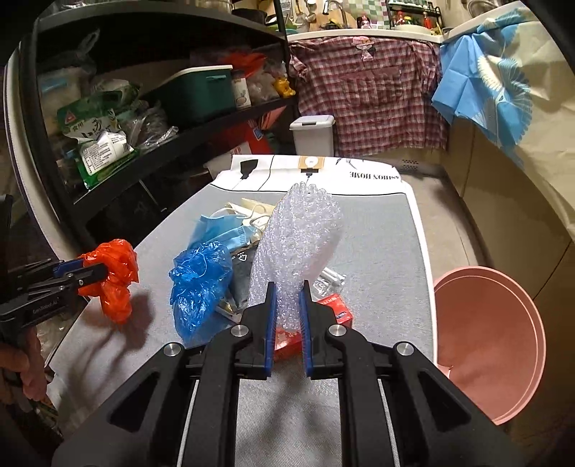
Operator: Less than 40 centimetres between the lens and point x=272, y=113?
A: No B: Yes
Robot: A
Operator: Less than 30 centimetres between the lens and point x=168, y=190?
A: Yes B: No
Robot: B
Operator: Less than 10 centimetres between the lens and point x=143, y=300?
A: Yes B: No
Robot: B
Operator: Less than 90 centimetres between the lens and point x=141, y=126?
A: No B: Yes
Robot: B
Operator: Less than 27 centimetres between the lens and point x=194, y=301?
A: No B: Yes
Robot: B
